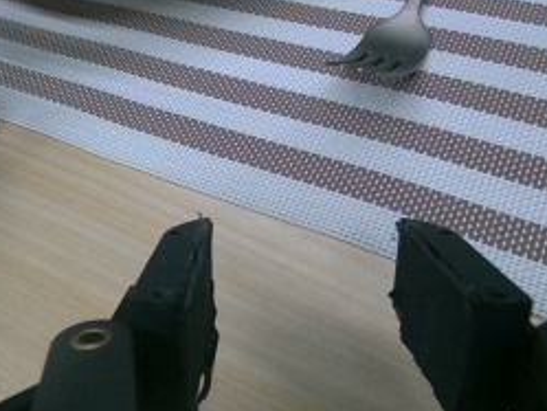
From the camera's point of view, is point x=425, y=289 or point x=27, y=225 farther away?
point x=27, y=225
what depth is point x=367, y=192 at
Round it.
14 centimeters
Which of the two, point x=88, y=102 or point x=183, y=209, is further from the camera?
point x=88, y=102
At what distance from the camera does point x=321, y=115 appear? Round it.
16 centimeters
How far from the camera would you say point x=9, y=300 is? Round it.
14 centimeters
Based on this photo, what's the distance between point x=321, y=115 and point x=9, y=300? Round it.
11 centimeters
